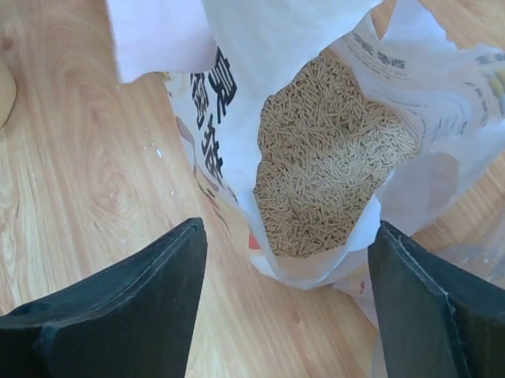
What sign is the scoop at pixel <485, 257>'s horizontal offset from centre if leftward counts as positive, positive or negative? negative
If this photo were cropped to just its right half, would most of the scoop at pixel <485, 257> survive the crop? yes
